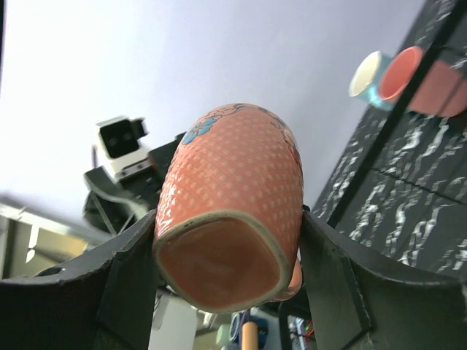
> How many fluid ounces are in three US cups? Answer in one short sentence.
Three US cups are 24 US fluid ounces.
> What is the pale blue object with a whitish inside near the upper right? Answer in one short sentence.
It is a cup or mug.
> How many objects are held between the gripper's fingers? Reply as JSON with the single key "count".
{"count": 1}
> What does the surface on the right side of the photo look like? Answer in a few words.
Dark with pale speckles
> Does a 0.03 m opening suffice to grasp the mug at pixel (232, 197) across its width?
No.
